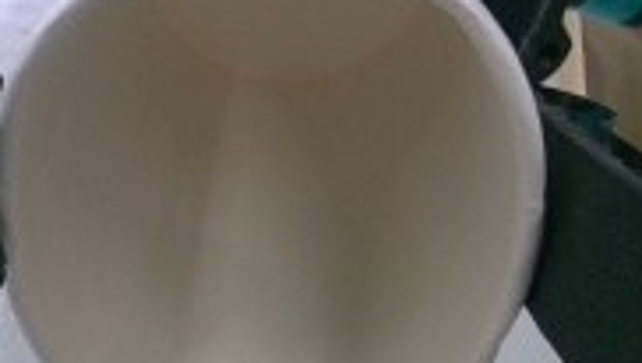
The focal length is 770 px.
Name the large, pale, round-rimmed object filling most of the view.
a paper cup

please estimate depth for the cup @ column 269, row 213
13 cm

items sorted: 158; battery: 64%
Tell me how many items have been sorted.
158 items have been sorted.

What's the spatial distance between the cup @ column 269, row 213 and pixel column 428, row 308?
4 cm

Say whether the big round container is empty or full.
empty

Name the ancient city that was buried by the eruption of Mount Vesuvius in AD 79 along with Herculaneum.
Pompeii

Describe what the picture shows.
A close-up view looking into an empty white paper cup, with dark gripper parts at the edges.

